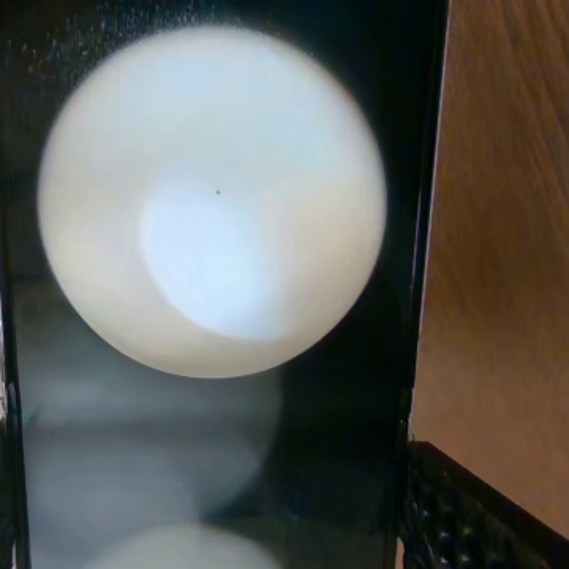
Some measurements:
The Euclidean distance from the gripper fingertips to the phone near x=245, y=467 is 0.9 centimetres.
